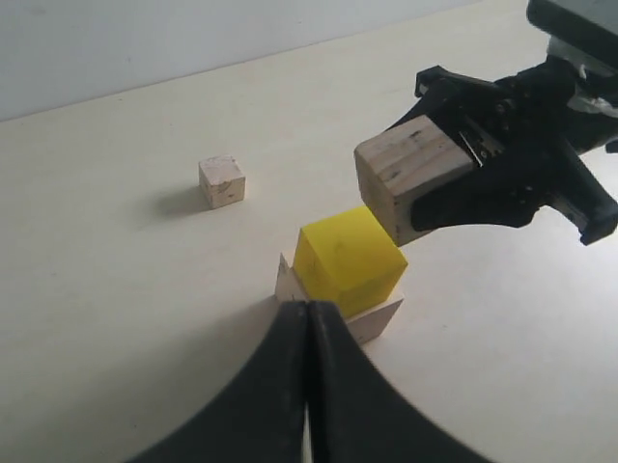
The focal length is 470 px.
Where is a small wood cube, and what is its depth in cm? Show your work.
Location: (222, 178)
Edges: (215, 157), (229, 203)
Size in the image = √((229 - 215)² + (203 - 157)²) = 48 px
Actual size ≈ 5.3 cm
Depth = focal length × actual size / size in the image = 470 × 5.3 / 48 = 51.9 cm
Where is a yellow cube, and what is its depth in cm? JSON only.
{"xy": [349, 262], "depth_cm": 34.2}
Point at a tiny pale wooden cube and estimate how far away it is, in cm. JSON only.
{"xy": [368, 325], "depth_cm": 41.4}
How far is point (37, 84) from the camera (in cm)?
55.9
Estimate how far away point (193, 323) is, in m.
0.45
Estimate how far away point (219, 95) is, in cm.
64.6
